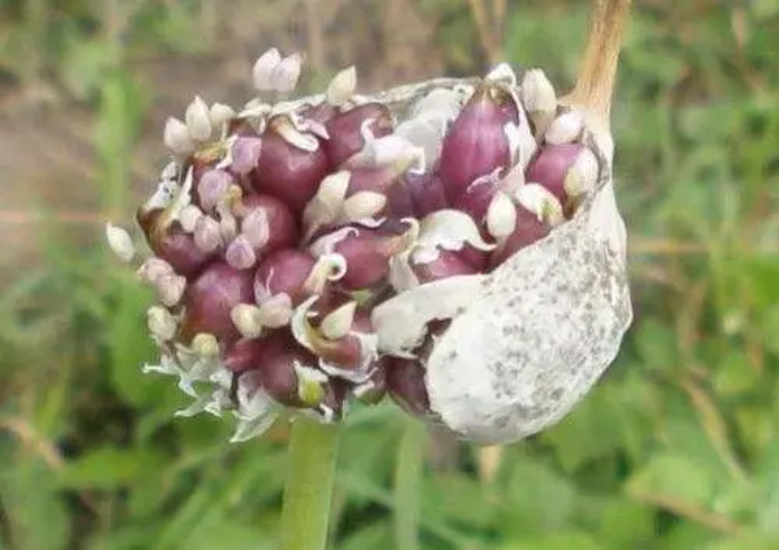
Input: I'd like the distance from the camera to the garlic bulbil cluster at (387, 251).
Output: about 240 mm
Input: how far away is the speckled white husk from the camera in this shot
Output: about 245 mm
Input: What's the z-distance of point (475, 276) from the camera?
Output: about 242 mm
